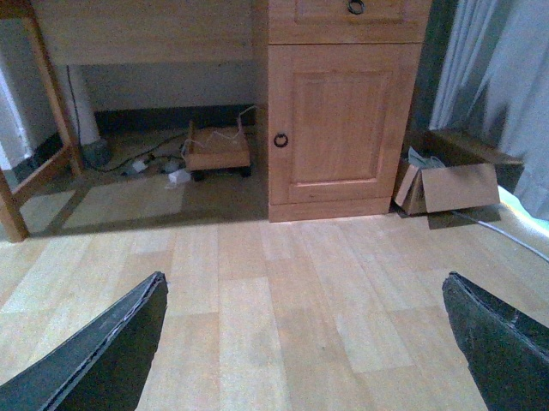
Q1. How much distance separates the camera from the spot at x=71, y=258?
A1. 97.6 centimetres

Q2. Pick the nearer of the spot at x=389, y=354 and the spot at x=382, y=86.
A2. the spot at x=389, y=354

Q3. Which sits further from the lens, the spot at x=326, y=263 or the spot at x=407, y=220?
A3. the spot at x=407, y=220

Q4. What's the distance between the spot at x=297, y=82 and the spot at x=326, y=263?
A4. 48.1 centimetres

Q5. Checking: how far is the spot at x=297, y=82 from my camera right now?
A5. 86.2 centimetres

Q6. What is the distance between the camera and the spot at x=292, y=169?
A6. 95.9 centimetres

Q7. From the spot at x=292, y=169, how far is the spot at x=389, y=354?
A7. 52.2 centimetres

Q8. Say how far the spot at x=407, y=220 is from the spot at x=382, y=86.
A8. 43.5 centimetres

